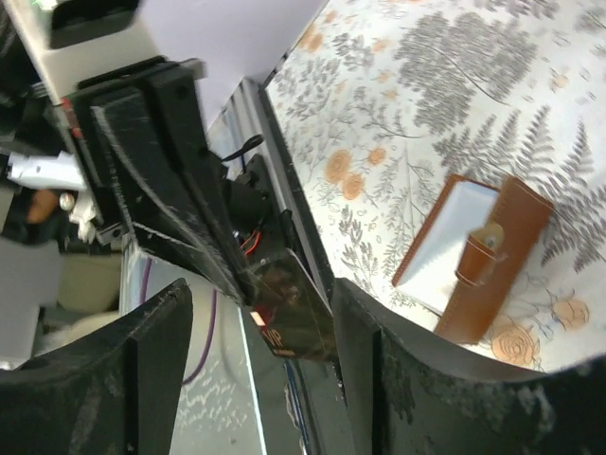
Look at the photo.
**What is the Euclidean distance from the gripper fingertips to the card holder at pixel column 485, row 223? No need to be exact.**
around 17 cm

